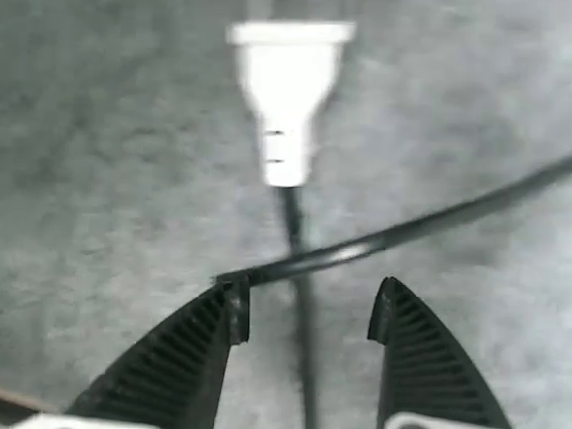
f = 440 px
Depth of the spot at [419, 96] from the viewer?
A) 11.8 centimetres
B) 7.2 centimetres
A)
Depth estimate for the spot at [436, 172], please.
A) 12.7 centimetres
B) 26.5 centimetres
A)
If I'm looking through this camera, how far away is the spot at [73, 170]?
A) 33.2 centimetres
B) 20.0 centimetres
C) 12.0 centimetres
C)
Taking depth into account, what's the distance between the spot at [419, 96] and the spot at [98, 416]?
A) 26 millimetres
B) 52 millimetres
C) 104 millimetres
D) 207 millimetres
C)
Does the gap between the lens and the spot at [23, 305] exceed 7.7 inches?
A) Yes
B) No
B)
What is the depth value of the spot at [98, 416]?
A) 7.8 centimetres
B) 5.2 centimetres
A)
